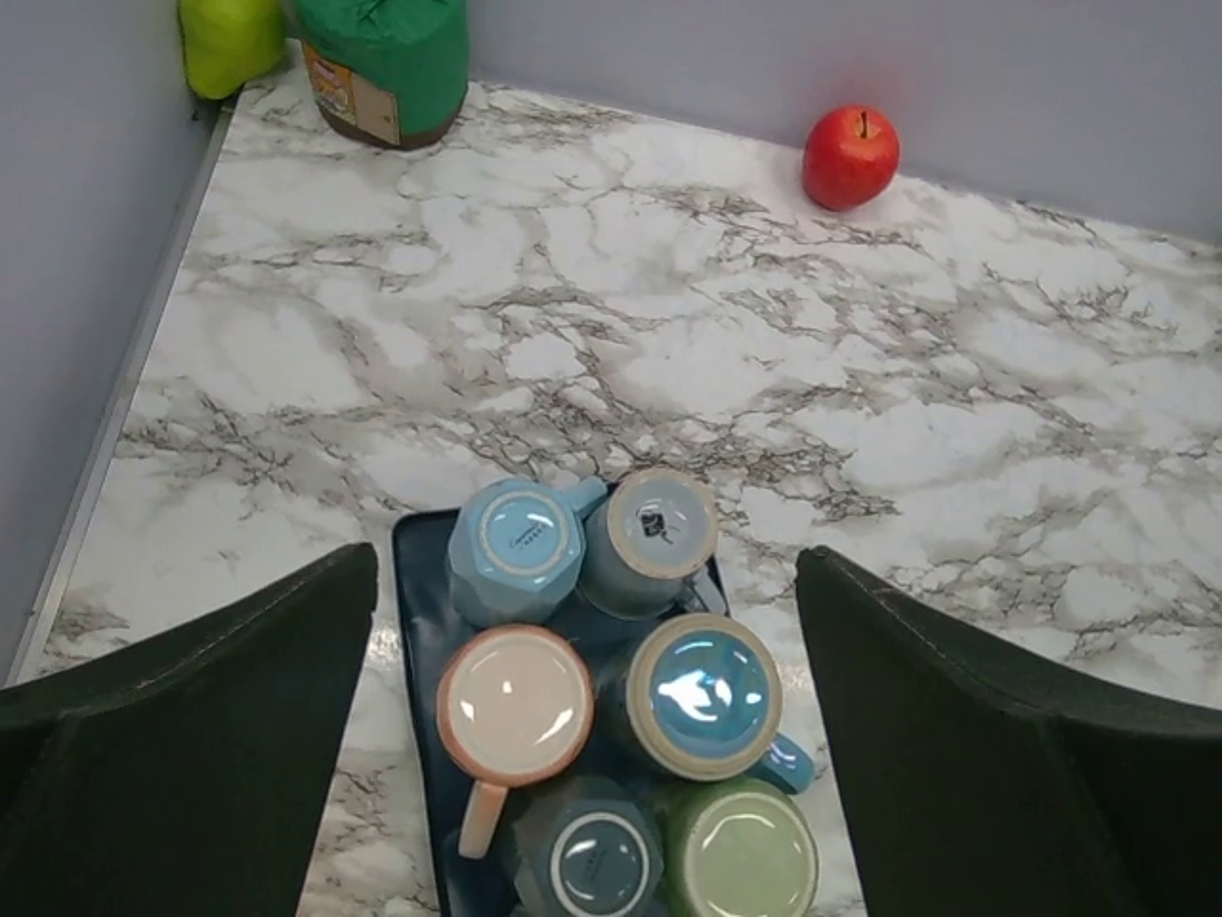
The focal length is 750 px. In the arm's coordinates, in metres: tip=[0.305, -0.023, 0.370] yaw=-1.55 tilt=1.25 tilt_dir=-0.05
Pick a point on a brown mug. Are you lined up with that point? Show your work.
Brown mug: pixel (516, 692)
Going straight down, the gripper lands at: (507, 685)
Gap right in the picture ≈ 0.005 m
Gap up in the picture ≈ -0.003 m
Picture right, in the arm's axes = (cos(yaw), sin(yaw)) = (cos(-1.55), sin(-1.55)) = (0.021, -1.000)
Picture up, in the arm's axes = (-sin(yaw), cos(yaw)) = (1.000, 0.021)
Move = gap right × picture right + gap up × picture up = 0.005 × (0.021, -1.000) + (-0.003) × (1.000, 0.021) = (-0.003, -0.005) m
New position = tip + move = (0.305, -0.023) + (-0.003, -0.005) = (0.302, -0.028) m
Length of the move = √((-0.003)² + (-0.005)²) = 0.006 m
Lined up (within 0.02 m)? 0.006 < 0.02, so yes
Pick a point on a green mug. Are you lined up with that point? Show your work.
Green mug: pixel (736, 839)
Going straight down, the gripper lands at: (507, 685)
Gap right in the picture ≈ 0.121 m
Gap up in the picture ≈ -0.077 m
Picture right, in the arm's axes = (cos(yaw), sin(yaw)) = (cos(-1.55), sin(-1.55)) = (0.021, -1.000)
Picture up, in the arm's axes = (-sin(yaw), cos(yaw)) = (1.000, 0.021)
Move = gap right × picture right + gap up × picture up = 0.121 × (0.021, -1.000) + (-0.077) × (1.000, 0.021) = (-0.074, -0.123) m
New position = tip + move = (0.305, -0.023) + (-0.074, -0.123) = (0.231, -0.146) m
Length of the move = √((-0.074)² + (-0.123)²) = 0.144 m
Lined up (within 0.02 m)? 0.144 ≥ 0.02, so no
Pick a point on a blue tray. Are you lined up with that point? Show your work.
Blue tray: pixel (472, 887)
Going straight down, the gripper lands at: (507, 685)
Gap right in the picture ≈ -0.010 m
Gap up in the picture ≈ -0.107 m
Picture right, in the arm's axes = (cos(yaw), sin(yaw)) = (cos(-1.55), sin(-1.55)) = (0.021, -1.000)
Picture up, in the arm's axes = (-sin(yaw), cos(yaw)) = (1.000, 0.021)
Move = gap right × picture right + gap up × picture up = -0.010 × (0.021, -1.000) + (-0.107) × (1.000, 0.021) = (-0.107, 0.008) m
New position = tip + move = (0.305, -0.023) + (-0.107, 0.008) = (0.198, -0.015) m
Length of the move = √((-0.107)² + 0.008²) = 0.107 m
Lined up (within 0.02 m)? 0.107 ≥ 0.02, so no
